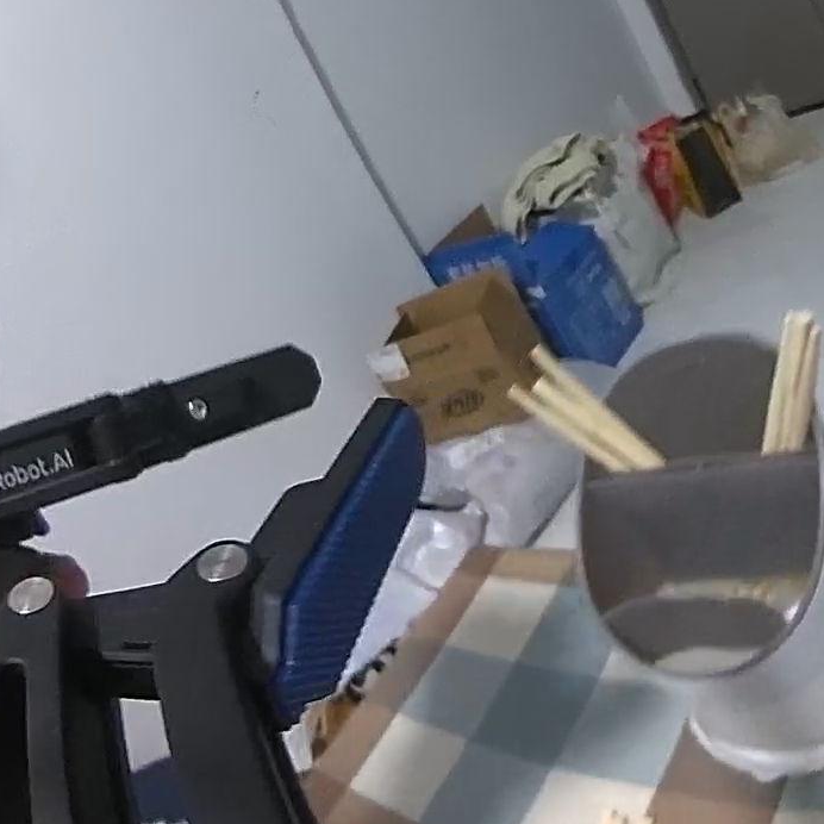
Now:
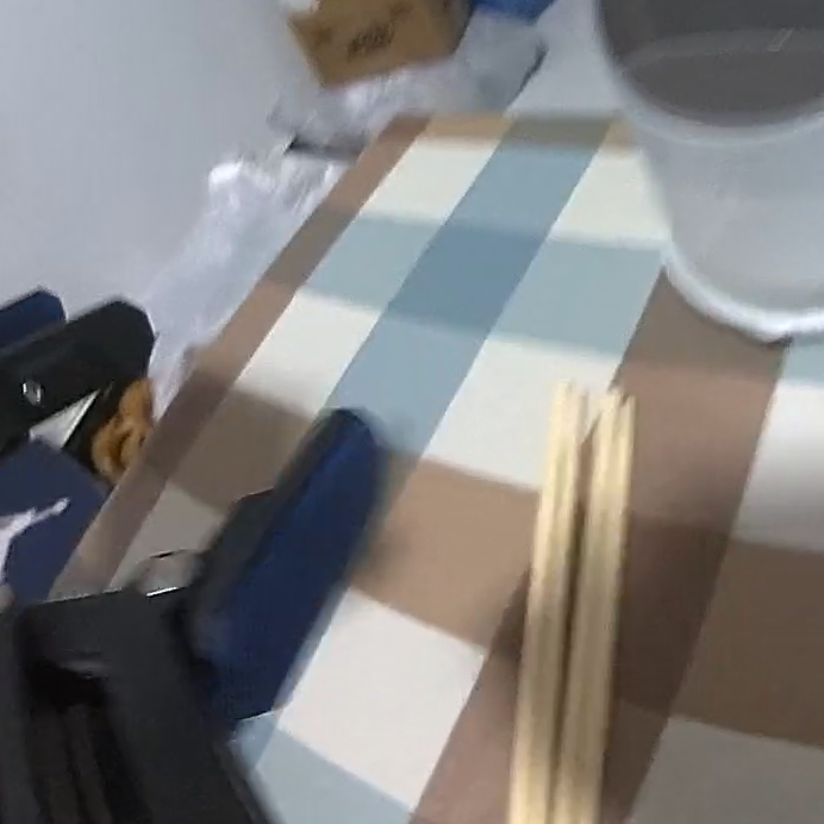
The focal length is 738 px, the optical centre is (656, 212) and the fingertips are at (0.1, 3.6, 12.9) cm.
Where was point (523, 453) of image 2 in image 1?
out of view
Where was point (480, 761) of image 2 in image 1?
out of view
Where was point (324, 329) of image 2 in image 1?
[421, 747]
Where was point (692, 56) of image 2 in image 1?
[667, 600]
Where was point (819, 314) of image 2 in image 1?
[812, 754]
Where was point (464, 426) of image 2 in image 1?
out of view
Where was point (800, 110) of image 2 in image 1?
[752, 655]
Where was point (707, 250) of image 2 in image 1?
[715, 721]
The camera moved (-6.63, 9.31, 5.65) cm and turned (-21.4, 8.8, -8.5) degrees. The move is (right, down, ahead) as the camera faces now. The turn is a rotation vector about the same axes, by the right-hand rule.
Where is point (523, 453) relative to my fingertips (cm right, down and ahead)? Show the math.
Same point in image 1: out of view, so can't triangulate
Depth ≈ 25.9 cm
Right of the camera ≈ -4.9 cm
Down from the camera ≈ 8.9 cm
From the fingertips = (right, down, depth) - fingertips = (-4.9, 8.9, 25.9) - (0.1, 3.6, 12.9) = (-5.0, 5.3, 13.0) cm
Between the fingers? no
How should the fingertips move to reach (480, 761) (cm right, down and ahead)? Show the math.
Same point in image 1: out of view, so can't triangulate
Depth ≈ 17.3 cm
Right of the camera ≈ -5.3 cm
Down from the camera ≈ 16.7 cm
From the fingertips = (right, down, depth) - fingertips = (-5.3, 16.7, 17.3) - (0.1, 3.6, 12.9) = (-5.4, 13.1, 4.4) cm
Between the fingers? no
